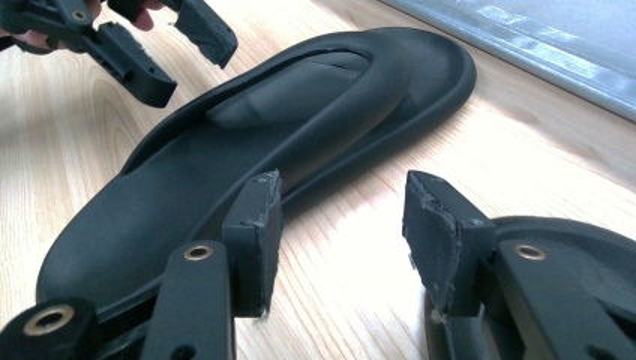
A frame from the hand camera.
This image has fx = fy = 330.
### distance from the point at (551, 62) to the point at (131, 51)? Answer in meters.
0.245 meters

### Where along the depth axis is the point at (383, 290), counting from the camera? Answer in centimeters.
Depth: 15.8 centimeters.

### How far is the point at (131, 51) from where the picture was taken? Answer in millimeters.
Maybe 151 millimeters.

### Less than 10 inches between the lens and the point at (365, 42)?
yes

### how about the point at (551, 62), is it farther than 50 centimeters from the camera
no

